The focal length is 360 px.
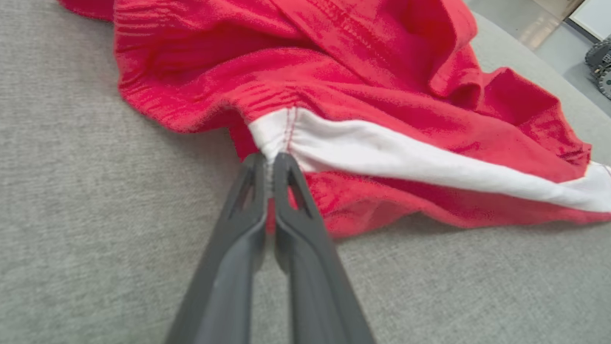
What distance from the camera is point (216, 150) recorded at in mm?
141

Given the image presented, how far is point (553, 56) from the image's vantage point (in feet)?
7.970

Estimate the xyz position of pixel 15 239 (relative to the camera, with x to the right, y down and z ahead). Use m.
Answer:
(-0.079, 0.019, 0.090)

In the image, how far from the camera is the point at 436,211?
166mm

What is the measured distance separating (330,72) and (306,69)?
0.48 inches

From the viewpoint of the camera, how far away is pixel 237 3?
0.143 metres

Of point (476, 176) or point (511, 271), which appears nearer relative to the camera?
point (476, 176)

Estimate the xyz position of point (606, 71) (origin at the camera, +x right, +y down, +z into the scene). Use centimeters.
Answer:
(187.9, -63.1, 237.9)

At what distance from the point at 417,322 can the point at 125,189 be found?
0.114 meters

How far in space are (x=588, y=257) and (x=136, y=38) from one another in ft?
0.884

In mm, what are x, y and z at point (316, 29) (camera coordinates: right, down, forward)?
(5, -62, 155)

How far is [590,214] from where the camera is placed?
248mm

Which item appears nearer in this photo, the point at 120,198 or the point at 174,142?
the point at 120,198

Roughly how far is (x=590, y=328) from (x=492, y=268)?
6.4 centimetres

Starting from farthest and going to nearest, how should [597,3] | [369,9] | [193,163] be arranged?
[597,3], [369,9], [193,163]

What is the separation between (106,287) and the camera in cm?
9.5

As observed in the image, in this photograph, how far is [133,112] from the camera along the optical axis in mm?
133

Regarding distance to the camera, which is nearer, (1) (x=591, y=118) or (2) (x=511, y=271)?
(2) (x=511, y=271)

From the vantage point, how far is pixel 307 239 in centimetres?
7.7

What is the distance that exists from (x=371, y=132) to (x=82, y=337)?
110mm

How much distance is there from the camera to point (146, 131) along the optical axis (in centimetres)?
13.0

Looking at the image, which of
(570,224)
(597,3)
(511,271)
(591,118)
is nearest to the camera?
(511,271)
